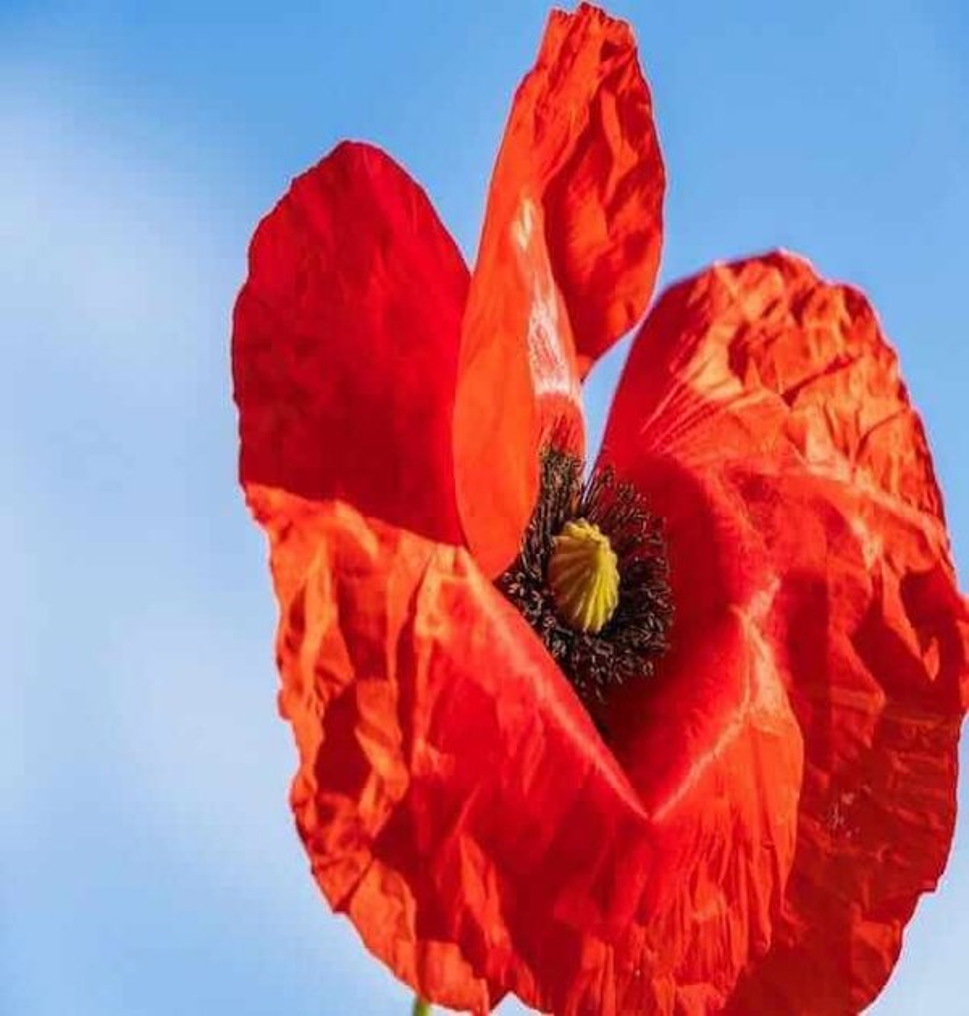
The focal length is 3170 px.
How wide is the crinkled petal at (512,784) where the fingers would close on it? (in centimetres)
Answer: 4.6 cm
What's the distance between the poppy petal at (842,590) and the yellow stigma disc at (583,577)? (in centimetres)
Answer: 2.2 cm
